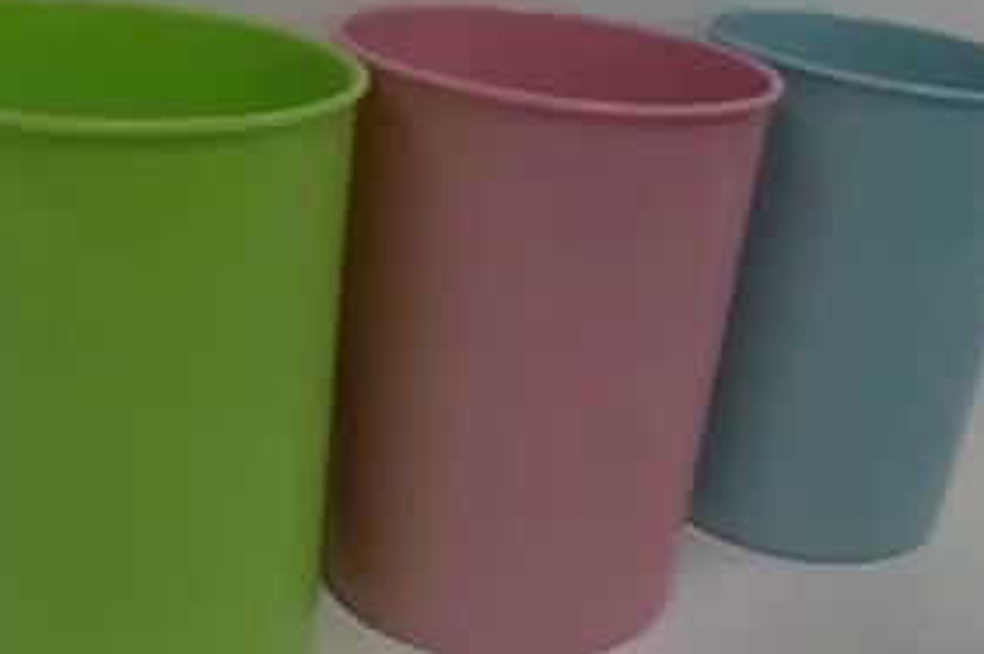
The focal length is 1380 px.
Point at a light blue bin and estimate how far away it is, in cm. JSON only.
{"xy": [891, 208], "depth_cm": 57.5}
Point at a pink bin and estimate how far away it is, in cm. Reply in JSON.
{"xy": [541, 271], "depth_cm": 46.9}
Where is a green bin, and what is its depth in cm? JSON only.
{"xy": [78, 340], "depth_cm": 38.2}
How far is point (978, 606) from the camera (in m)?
0.63
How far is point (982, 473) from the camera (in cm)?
76.0
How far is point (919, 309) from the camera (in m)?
0.60
